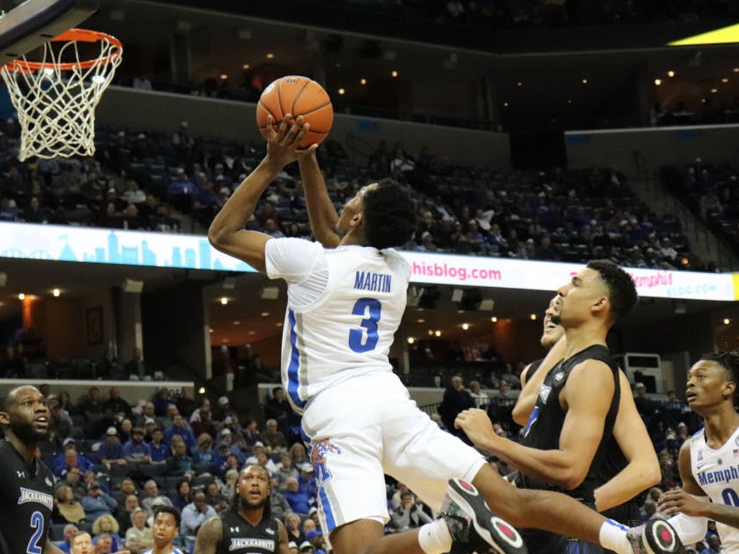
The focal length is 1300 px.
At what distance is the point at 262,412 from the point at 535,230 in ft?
27.9

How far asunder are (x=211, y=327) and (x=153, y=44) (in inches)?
273

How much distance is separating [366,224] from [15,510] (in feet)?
6.99

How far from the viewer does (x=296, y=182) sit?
26.7 m

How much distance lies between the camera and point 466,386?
26660mm

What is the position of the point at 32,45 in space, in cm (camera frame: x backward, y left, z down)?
(-800, 207, -142)

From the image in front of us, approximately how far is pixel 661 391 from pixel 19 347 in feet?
47.7

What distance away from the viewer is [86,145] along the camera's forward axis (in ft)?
47.9

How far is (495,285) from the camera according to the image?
2591 centimetres

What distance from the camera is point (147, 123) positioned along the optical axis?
29029 millimetres

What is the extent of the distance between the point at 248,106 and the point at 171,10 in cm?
279

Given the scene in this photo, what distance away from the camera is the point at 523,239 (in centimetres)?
2862

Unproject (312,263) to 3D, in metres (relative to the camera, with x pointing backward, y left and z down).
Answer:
(-5.42, 0.24, -0.06)

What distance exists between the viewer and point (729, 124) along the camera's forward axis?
3458 cm

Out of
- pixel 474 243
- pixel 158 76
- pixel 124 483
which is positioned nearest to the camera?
pixel 124 483

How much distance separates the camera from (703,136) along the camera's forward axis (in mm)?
35084

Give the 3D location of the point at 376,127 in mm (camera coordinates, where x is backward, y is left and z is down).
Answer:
(-32441, -174, -3736)

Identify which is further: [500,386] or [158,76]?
[158,76]

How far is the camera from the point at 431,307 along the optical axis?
86.8 ft

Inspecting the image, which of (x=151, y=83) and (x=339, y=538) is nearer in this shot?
(x=339, y=538)

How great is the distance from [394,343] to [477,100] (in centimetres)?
906

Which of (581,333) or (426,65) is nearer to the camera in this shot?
(581,333)

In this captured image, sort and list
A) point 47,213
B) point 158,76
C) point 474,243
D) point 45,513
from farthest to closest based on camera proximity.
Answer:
point 158,76, point 474,243, point 47,213, point 45,513
